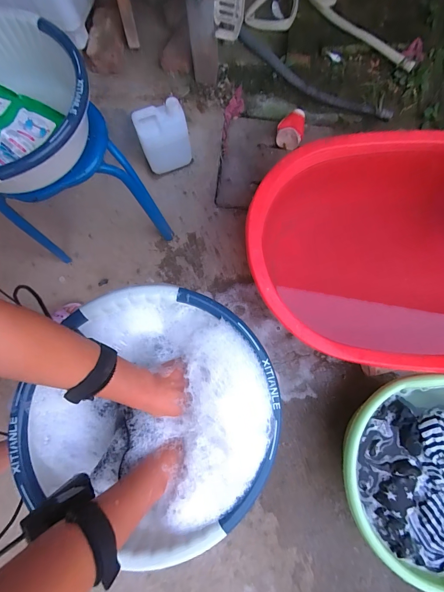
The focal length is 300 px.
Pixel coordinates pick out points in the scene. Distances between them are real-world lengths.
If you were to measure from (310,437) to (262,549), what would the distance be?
338mm

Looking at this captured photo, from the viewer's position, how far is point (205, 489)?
1.230ft

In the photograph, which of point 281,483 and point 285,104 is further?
point 285,104

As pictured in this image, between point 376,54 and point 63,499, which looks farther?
point 376,54

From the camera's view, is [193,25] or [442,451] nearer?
[442,451]

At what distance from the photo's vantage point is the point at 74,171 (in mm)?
611

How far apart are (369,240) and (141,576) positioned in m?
1.23

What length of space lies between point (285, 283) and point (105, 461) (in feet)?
2.60

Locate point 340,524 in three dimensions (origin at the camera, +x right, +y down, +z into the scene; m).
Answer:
(0.345, 0.662, 0.865)

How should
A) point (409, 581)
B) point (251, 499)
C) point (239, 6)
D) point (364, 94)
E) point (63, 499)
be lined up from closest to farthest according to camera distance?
point (63, 499)
point (251, 499)
point (409, 581)
point (239, 6)
point (364, 94)

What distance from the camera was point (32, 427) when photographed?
39.9 centimetres

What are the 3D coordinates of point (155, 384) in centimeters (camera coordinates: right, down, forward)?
(-8.8, 11.8, 39.6)

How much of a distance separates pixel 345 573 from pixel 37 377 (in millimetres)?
1037

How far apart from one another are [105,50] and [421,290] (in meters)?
1.39

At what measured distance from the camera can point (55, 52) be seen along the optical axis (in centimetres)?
58.5

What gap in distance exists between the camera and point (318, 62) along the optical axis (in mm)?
1142

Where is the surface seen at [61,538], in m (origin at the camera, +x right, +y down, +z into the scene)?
(-0.139, 0.211, 0.259)

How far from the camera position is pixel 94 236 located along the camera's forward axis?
3.413 ft

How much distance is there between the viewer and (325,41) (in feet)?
3.62

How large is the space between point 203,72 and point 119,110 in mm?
338

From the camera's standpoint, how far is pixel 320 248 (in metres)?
0.97

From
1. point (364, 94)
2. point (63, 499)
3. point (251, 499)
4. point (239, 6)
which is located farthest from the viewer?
point (364, 94)

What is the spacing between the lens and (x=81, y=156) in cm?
61.5
